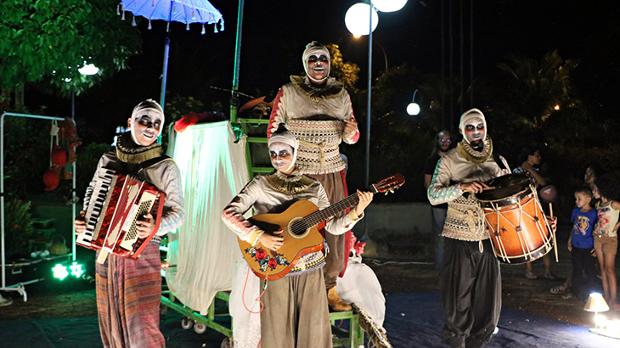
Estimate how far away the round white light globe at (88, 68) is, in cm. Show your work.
Opposite edges: (78, 69), (99, 69)
Actual size ≈ 35.1 cm
Size in pixels = 99 − 78 = 21 px
Focal length ≈ 600 px
Distance = focal length × actual size ÷ size in pixels = 600 × 35.1 ÷ 21 = 1002.9 cm
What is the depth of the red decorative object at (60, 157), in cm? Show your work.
Opposite edges: (59, 145), (59, 166)
Actual size ≈ 30.5 cm
Size in pixels = 166 − 145 = 21 px
Distance = focal length × actual size ÷ size in pixels = 600 × 30.5 ÷ 21 = 871.4 cm
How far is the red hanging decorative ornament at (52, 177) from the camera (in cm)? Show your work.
Opposite edges: (49, 166), (49, 191)
Actual size ≈ 35.9 cm
Size in pixels = 191 − 166 = 25 px
Distance = focal length × actual size ÷ size in pixels = 600 × 35.9 ÷ 25 = 861.6 cm
